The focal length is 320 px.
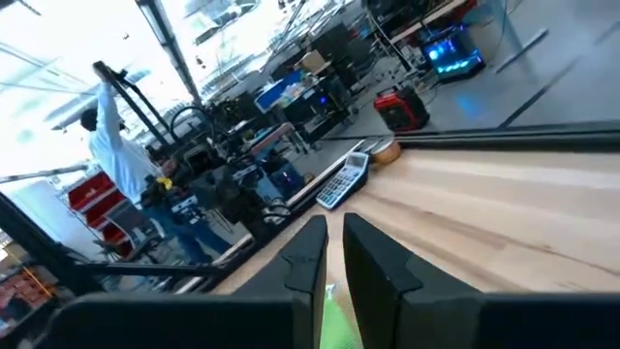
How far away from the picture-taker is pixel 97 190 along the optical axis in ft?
13.367

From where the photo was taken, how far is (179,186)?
57.3 centimetres

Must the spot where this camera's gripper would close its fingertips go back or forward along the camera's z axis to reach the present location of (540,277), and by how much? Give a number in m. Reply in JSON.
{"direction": "forward", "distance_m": 0.154}

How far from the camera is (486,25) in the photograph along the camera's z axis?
3.255 meters

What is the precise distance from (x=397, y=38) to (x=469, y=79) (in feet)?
3.252

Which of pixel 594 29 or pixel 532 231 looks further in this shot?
pixel 594 29

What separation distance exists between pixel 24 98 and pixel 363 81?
468.7 centimetres

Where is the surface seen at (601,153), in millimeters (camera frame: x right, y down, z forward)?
(313, -23, 335)

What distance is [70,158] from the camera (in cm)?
441.3

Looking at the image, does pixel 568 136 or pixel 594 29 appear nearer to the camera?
pixel 568 136

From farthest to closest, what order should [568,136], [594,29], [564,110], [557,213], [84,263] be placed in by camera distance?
[594,29] → [564,110] → [84,263] → [568,136] → [557,213]

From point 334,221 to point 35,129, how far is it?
5.177 metres

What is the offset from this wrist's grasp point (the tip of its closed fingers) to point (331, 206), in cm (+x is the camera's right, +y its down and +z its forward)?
(3.5, 4.9, 55.5)

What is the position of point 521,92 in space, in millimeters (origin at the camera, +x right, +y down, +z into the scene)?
(1604, -623, 2366)

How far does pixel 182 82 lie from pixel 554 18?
184.03 inches

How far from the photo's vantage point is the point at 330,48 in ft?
16.070

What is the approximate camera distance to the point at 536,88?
7.459 feet

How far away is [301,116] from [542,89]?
10.672 feet

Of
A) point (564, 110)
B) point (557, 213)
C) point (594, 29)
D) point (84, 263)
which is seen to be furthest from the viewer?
point (594, 29)

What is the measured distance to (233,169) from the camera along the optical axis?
606 millimetres

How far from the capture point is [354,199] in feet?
2.115

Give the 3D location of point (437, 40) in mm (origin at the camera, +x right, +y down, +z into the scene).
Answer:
(1400, -1481, 3446)

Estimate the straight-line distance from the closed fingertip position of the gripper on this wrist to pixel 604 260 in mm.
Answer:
262

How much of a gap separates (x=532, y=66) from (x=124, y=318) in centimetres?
334.8

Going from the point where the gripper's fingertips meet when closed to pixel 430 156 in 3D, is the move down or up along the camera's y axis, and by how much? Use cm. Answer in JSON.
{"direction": "up", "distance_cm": 5.3}

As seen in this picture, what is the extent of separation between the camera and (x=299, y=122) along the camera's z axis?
492.0 cm

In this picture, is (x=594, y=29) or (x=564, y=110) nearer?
(x=564, y=110)
